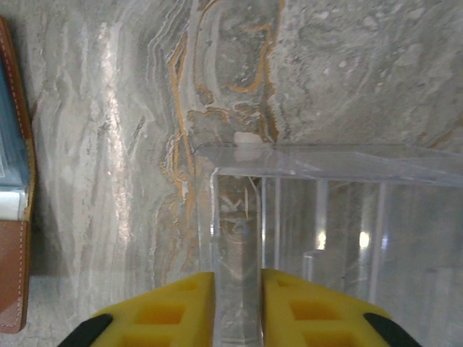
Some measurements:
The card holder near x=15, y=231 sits 0.12 meters from the gripper's fingertips.
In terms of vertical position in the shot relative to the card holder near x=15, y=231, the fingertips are further down.
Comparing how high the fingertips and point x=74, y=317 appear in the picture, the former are higher.
